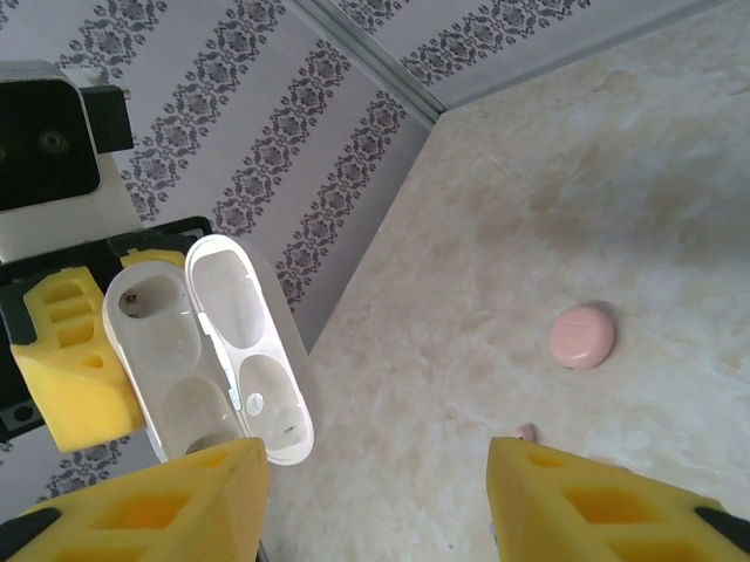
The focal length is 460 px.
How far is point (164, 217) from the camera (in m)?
0.70
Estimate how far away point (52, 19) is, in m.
0.61
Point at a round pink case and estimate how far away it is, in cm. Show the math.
Location: (583, 335)
Endpoints: (583, 303), (583, 369)
Span in the image = 369 - 303 = 66 px
Actual span ≈ 5.0 cm
Depth = focal length * actual span / span in the image = 460 * 5.0 / 66 = 34.8 cm
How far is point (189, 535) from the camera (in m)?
0.06
